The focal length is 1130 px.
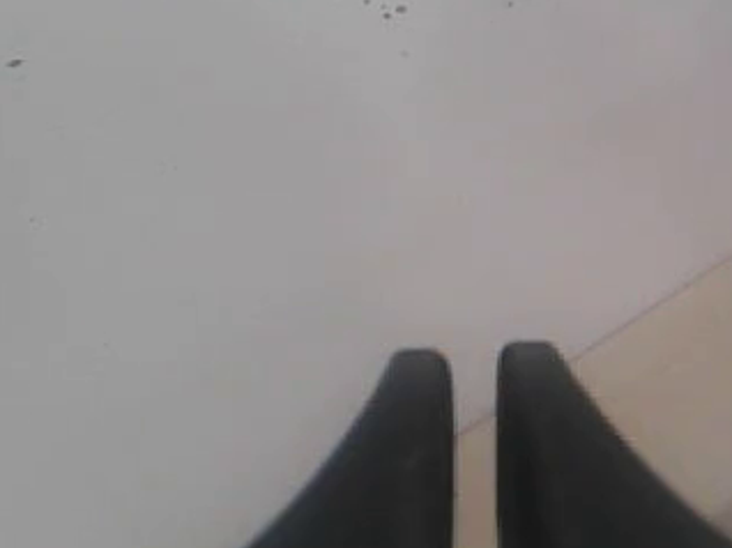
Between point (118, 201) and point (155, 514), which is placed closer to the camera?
point (118, 201)

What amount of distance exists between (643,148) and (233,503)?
0.368 meters

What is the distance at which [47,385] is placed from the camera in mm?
719

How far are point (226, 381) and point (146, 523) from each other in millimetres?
118

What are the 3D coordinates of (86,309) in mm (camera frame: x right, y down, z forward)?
(-165, 20, 700)

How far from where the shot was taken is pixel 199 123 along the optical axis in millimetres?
660

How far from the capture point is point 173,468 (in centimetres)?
77.5

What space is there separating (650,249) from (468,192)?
6.02 inches

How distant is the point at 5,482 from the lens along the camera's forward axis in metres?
0.745

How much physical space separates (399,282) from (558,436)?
0.657 m

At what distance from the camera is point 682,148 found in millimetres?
751

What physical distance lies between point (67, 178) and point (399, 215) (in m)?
0.200

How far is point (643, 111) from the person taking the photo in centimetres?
72.8

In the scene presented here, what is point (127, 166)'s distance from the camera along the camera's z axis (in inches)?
26.08

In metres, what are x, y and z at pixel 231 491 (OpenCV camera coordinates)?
(-0.090, 0.146, 0.800)

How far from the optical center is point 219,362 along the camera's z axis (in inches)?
29.27

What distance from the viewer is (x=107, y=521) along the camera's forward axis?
782mm

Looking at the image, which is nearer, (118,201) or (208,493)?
(118,201)

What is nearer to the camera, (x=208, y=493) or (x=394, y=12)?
(x=394, y=12)

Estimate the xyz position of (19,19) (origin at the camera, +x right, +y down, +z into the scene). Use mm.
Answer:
(-182, -135, 609)

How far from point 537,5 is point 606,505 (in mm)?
625
